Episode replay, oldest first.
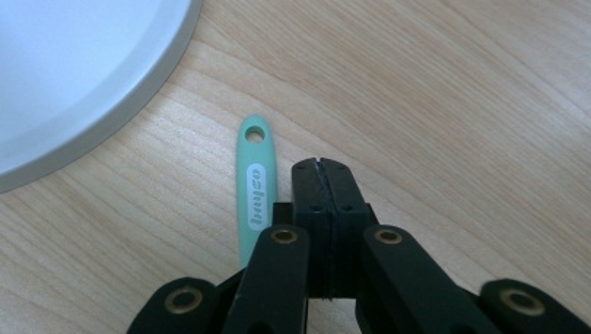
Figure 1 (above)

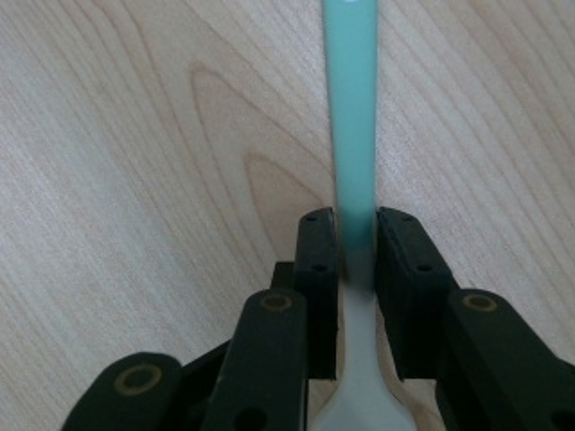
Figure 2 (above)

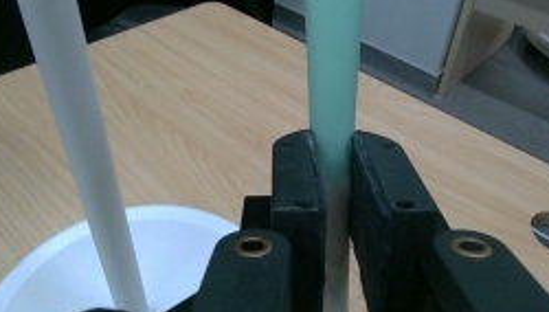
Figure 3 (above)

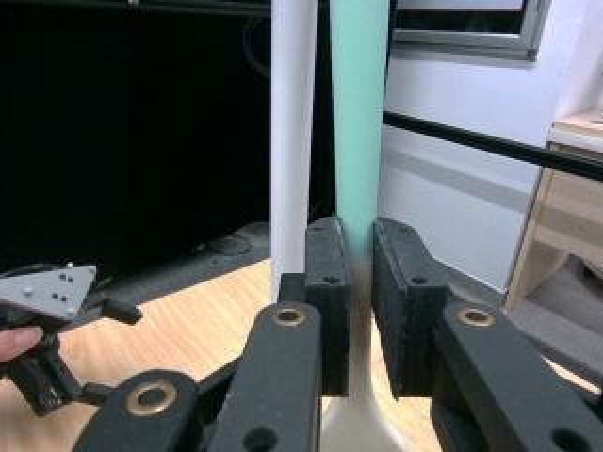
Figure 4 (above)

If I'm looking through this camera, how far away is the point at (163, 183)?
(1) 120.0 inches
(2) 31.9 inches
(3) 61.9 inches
(3)
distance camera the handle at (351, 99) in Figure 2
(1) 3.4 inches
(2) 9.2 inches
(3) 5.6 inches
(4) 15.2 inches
(1)
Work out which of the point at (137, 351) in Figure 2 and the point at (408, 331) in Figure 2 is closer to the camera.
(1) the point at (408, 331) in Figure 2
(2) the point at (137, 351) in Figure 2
(1)
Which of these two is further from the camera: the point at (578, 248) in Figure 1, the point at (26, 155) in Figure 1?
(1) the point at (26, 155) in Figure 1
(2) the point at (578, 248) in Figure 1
(2)
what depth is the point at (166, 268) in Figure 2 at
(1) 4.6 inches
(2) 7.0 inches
(1)
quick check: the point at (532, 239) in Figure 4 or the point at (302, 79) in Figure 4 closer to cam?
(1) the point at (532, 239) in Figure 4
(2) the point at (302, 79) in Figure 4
(2)
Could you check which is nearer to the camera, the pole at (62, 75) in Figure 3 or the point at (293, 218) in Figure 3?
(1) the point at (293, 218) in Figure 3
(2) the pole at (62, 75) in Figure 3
(1)
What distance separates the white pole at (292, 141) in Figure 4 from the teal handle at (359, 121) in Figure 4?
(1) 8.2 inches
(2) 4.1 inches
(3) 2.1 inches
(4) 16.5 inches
(2)
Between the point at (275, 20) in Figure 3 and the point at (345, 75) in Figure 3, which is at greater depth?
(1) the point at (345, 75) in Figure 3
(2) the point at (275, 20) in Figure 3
(2)
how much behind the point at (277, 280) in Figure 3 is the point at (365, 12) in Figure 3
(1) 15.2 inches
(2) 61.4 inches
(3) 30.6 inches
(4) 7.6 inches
(2)
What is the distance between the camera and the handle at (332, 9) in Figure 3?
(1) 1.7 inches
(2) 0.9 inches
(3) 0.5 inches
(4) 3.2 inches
(4)
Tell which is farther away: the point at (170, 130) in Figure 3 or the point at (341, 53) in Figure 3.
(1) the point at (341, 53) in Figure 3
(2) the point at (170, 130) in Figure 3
(2)
